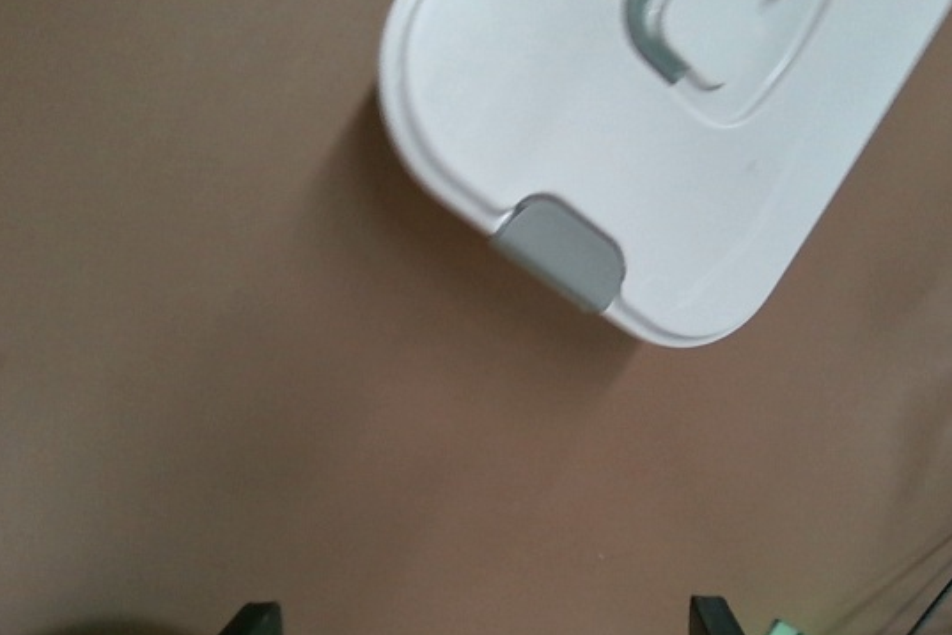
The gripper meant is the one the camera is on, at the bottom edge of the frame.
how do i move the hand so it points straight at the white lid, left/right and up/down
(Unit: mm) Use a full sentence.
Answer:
The in-plane displacement between the gripper axis and the white lid amounts to 62mm to the right and 166mm up.
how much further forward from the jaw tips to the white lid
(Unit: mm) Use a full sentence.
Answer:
The forward distance from the fingertips along the tool axis to the white lid is 172mm.
